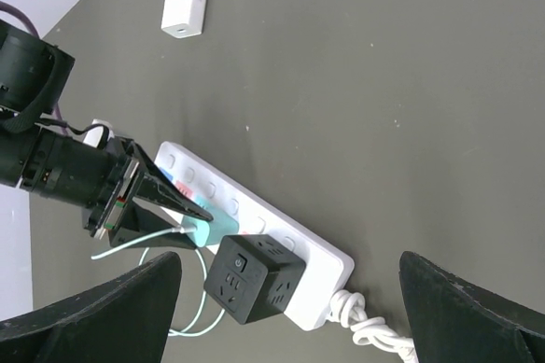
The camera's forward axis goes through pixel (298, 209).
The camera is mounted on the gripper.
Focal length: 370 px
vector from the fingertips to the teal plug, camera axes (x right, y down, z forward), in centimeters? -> (-8.4, 0.4, 21.4)
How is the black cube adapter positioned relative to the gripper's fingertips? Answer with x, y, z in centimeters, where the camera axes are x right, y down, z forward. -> (-3.3, 3.6, 15.8)
